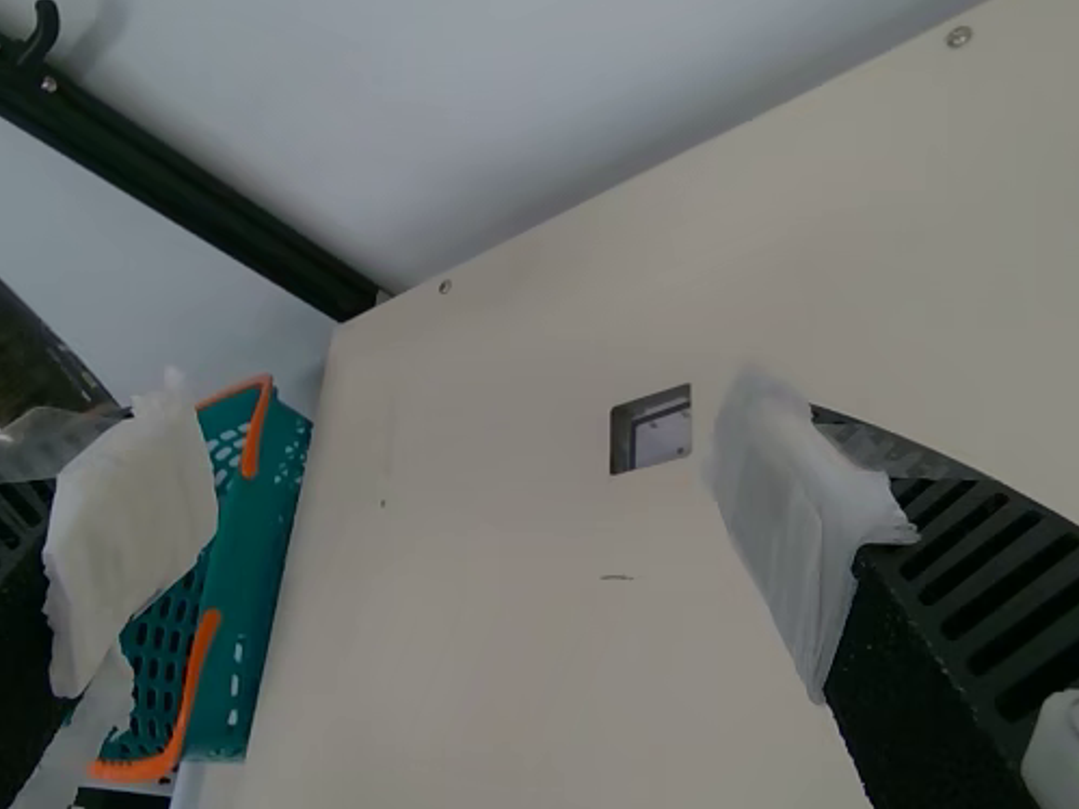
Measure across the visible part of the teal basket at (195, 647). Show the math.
Physical size ~ 38.4 cm
Edge pixels: (165, 777), (250, 382)
Apparent size = sqrt((250 - 165)**2 + (777 - 382)**2) = 404 px
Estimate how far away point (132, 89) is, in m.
0.701
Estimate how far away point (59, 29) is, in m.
0.653
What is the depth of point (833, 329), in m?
0.486
